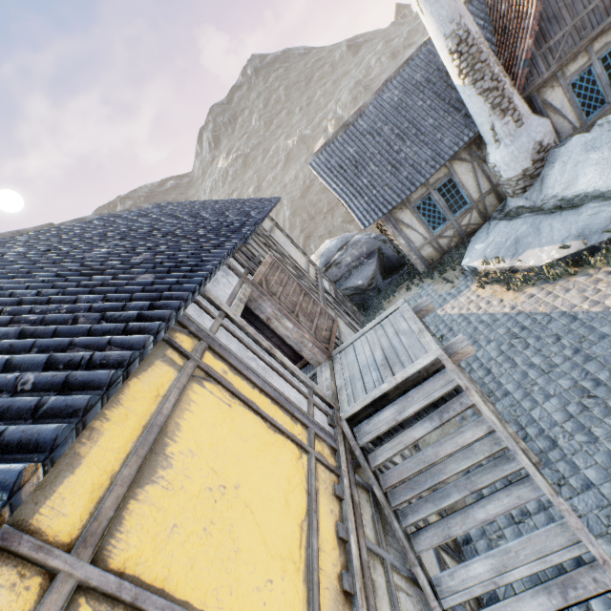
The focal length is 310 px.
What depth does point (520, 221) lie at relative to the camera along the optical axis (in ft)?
30.2

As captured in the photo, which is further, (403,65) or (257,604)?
(403,65)

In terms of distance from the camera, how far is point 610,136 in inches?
288

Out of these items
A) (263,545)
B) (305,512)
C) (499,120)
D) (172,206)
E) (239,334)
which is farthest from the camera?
(172,206)

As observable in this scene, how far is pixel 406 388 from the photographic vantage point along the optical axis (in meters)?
4.27

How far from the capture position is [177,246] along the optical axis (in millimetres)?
4324

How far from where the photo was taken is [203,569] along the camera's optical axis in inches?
76.8

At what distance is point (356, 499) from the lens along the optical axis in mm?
3613

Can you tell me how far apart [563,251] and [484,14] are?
8.40 m

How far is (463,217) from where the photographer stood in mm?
10977

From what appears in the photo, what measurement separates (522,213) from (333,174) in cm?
645

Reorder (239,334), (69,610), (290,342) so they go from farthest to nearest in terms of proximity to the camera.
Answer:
(290,342)
(239,334)
(69,610)

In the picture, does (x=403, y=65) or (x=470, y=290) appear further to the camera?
(x=403, y=65)

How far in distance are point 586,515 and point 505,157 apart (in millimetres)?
9041

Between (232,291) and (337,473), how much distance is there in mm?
2931

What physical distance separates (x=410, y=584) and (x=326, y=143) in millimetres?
12595

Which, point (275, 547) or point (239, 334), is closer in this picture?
point (275, 547)

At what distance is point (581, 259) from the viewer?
23.0ft

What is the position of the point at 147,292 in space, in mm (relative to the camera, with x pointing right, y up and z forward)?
(-1430, 117, 2766)

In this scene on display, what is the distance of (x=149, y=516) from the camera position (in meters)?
1.91

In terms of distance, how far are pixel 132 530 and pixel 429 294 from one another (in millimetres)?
10638

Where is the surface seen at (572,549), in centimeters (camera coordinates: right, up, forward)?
(255, -233, 292)

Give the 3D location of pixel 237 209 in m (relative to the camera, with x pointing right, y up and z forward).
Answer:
(-1.94, 2.73, 8.70)
